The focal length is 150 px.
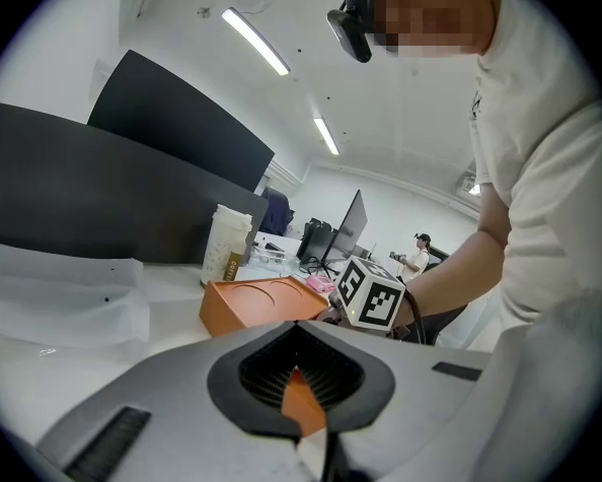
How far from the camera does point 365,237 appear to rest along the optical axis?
147.44 inches

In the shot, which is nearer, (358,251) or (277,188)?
(358,251)

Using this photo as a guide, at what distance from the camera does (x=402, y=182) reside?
3.183 m

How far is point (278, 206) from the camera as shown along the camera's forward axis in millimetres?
1585

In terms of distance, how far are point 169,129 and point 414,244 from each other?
14.031 feet

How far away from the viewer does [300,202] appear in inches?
182.80

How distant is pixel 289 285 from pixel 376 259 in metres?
3.719

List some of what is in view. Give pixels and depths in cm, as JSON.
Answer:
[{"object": "orange box", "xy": [262, 302], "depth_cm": 26.8}]

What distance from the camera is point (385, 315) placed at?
0.544ft

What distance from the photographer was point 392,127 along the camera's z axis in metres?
2.443

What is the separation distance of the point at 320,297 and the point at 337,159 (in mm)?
4735

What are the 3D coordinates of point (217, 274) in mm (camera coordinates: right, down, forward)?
(-188, 76, 313)

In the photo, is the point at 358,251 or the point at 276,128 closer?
the point at 358,251

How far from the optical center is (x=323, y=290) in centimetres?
64.6

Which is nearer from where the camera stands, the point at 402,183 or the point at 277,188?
the point at 402,183

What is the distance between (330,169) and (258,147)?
4266 mm

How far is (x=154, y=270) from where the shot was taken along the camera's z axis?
0.870 feet

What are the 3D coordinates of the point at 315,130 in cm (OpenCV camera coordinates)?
(40.7, -290.7, 351.4)
